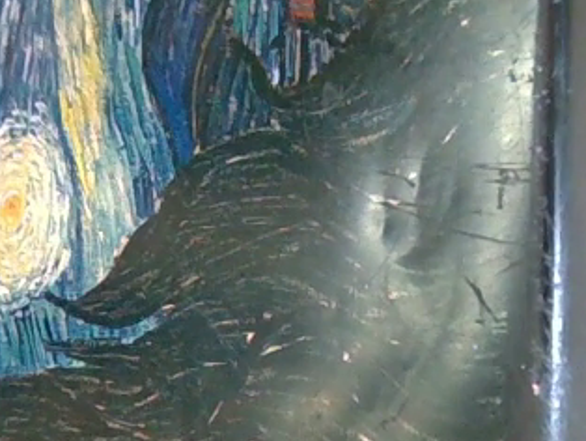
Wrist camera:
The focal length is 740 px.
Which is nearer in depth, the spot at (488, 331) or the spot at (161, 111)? Comparing the spot at (488, 331) and the spot at (161, 111), the smaller distance from the camera belongs to the spot at (488, 331).
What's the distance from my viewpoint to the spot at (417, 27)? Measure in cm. Relative to the camera, the spot at (417, 27) sits at a depth of 7 cm.
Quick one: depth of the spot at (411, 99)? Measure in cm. The photo places the spot at (411, 99) at a depth of 7 cm.
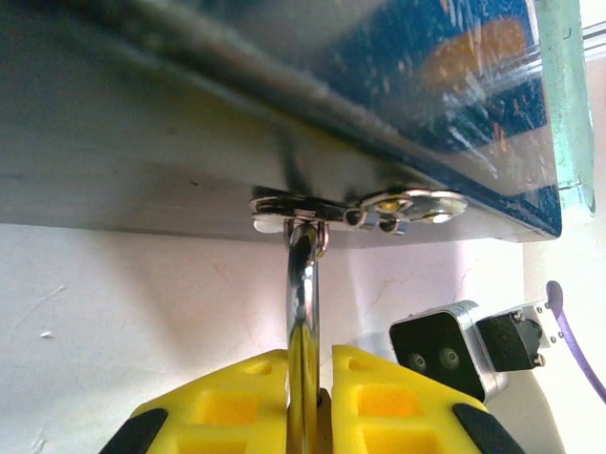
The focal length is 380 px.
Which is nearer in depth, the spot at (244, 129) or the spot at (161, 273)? Comparing the spot at (244, 129) and the spot at (161, 273), the smaller distance from the camera belongs to the spot at (244, 129).
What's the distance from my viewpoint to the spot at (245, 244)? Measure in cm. Relative to the camera, the spot at (245, 244) sits at a depth of 14 cm.
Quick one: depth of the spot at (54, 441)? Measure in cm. The photo places the spot at (54, 441) at a depth of 9 cm.
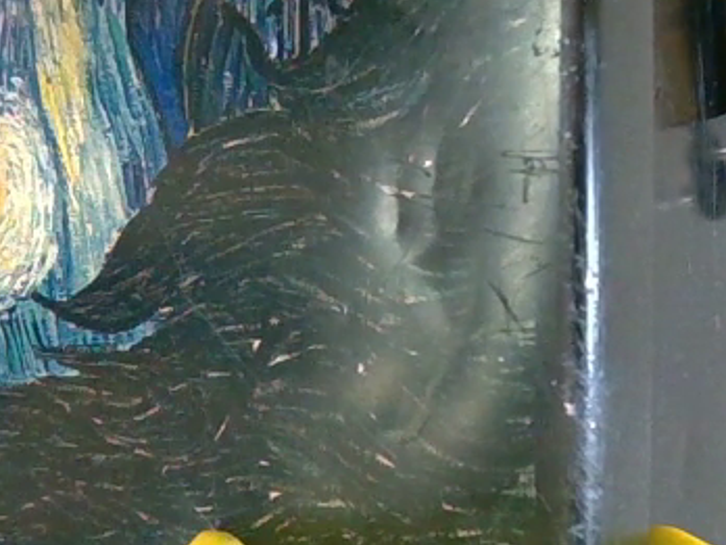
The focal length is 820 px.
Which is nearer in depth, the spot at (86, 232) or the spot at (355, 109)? Comparing the spot at (86, 232) and the spot at (355, 109), the smaller distance from the camera belongs to the spot at (355, 109).
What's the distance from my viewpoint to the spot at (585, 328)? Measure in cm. Relative to the camera, the spot at (585, 328) sits at a depth of 7 cm.
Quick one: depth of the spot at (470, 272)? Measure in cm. The photo places the spot at (470, 272) at a depth of 7 cm.
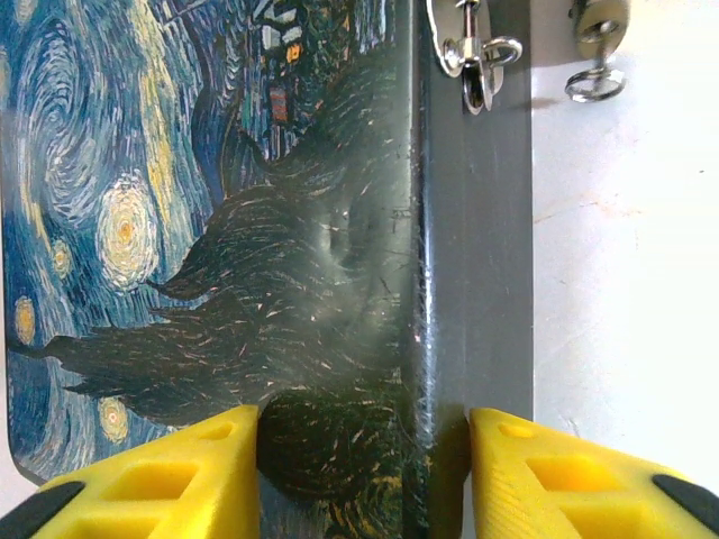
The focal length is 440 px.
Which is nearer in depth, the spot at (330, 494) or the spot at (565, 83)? Comparing the spot at (330, 494) and the spot at (565, 83), the smaller distance from the camera belongs to the spot at (330, 494).
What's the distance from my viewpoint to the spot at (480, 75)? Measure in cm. Relative to the camera, the spot at (480, 75) sits at a depth of 9 cm.
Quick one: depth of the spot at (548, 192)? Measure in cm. The photo places the spot at (548, 192) at a depth of 14 cm.
